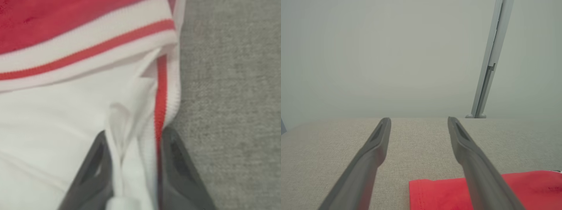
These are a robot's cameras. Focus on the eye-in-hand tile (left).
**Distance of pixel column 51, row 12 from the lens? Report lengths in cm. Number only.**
11.2

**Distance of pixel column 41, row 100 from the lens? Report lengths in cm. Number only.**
10.4

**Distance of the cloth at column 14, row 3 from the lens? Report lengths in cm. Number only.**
11.3

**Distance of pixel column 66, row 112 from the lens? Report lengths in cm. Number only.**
10.0

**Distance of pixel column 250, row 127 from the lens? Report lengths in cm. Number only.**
9.1

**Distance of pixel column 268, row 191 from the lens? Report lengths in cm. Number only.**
8.1

